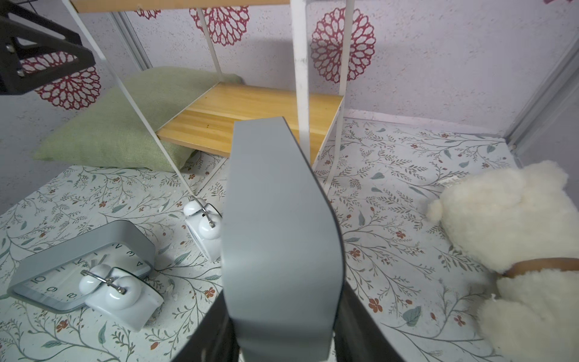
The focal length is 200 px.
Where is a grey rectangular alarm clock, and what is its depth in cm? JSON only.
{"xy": [278, 234], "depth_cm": 7.2}
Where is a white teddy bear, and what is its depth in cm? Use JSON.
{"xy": [517, 234], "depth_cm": 26.2}
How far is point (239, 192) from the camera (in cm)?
8.6
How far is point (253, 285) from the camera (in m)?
0.066
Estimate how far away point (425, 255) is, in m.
0.339
